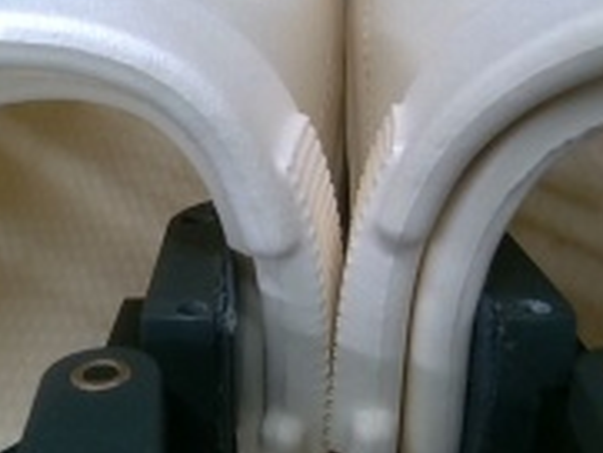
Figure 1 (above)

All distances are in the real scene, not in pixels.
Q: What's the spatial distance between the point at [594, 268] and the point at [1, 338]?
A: 14.9 centimeters
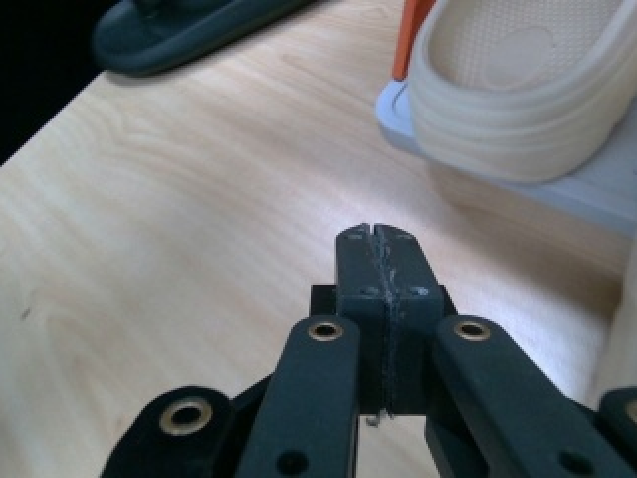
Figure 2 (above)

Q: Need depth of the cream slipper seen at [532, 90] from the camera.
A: 14.2 centimeters
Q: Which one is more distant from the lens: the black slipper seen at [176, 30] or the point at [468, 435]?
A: The black slipper seen at [176, 30]
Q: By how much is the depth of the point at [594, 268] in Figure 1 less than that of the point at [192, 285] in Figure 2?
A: 6.1 centimeters
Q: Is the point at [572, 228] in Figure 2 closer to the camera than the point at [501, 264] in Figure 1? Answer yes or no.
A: No
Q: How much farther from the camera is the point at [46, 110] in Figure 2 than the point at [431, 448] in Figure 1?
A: 31.7 centimeters
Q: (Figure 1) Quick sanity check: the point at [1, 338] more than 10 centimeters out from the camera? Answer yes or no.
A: Yes
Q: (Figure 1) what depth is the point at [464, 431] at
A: 8.2 centimeters
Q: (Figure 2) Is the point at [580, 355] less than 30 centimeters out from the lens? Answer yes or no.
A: Yes
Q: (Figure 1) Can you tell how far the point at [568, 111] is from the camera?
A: 7.3 centimeters
